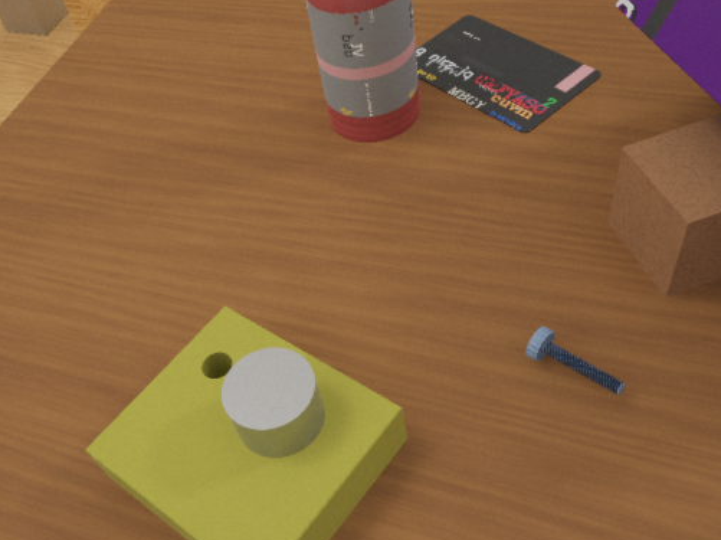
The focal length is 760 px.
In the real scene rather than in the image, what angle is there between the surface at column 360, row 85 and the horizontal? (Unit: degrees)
Around 90°.
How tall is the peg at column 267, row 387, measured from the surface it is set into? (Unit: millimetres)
Around 19 millimeters.
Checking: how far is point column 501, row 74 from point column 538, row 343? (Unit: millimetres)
Around 166 millimeters.
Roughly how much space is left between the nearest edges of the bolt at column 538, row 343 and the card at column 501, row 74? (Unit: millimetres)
Around 114 millimeters.
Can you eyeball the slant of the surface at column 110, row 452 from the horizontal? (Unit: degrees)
Around 0°.
